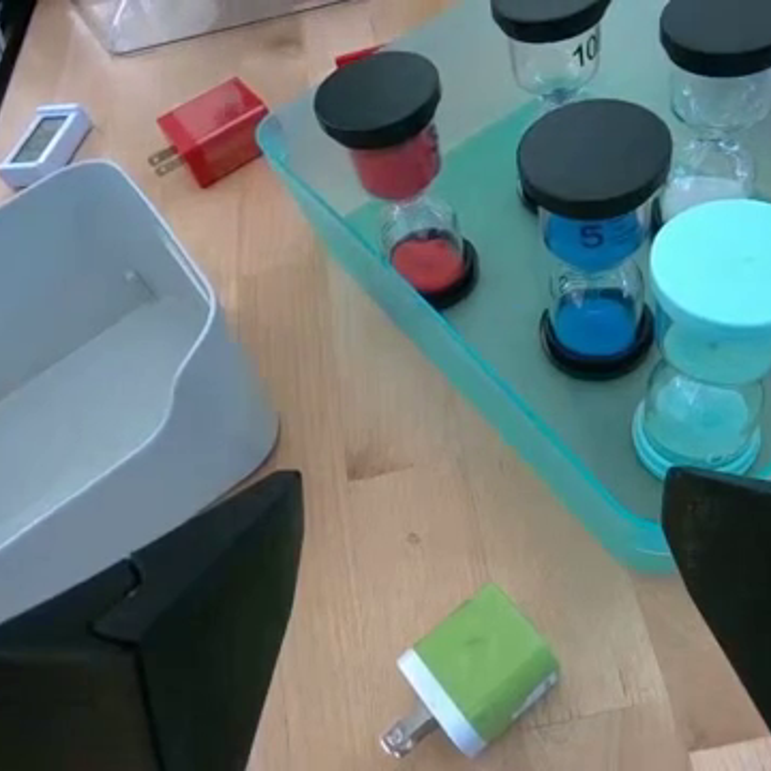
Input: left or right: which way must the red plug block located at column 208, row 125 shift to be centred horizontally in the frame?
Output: right
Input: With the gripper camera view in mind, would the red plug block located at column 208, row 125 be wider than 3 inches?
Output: No
